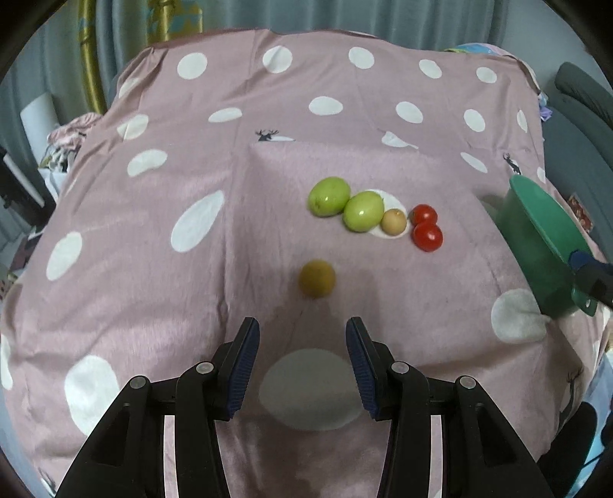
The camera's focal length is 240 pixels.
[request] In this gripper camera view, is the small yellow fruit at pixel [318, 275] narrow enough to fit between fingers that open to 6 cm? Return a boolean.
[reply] true
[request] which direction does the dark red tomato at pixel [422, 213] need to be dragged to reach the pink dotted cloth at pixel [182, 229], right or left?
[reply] left
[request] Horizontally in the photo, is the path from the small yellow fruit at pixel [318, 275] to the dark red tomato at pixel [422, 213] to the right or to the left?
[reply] right
